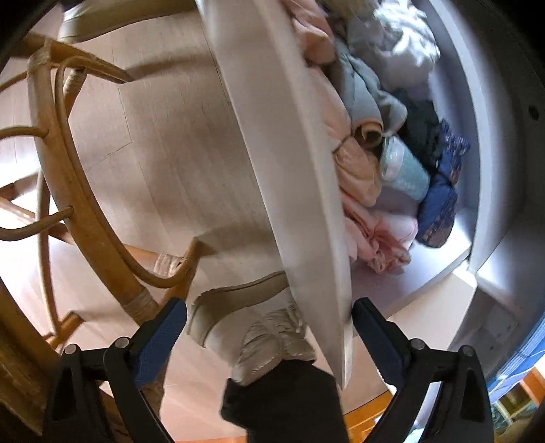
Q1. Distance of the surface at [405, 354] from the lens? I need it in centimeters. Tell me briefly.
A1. The distance between the lens and the surface at [405, 354] is 5.8 centimeters.

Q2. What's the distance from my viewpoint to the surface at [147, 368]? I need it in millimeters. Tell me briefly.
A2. The surface at [147, 368] is at a depth of 58 millimeters.

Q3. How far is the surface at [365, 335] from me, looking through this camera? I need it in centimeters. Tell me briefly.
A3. The surface at [365, 335] appears at a camera distance of 8.7 centimeters.

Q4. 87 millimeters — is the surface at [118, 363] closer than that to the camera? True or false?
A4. True.

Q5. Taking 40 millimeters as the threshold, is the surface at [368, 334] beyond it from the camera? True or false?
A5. True.

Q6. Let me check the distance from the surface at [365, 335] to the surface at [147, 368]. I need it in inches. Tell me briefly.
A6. The Euclidean distance from the surface at [365, 335] to the surface at [147, 368] measures 3.9 inches.

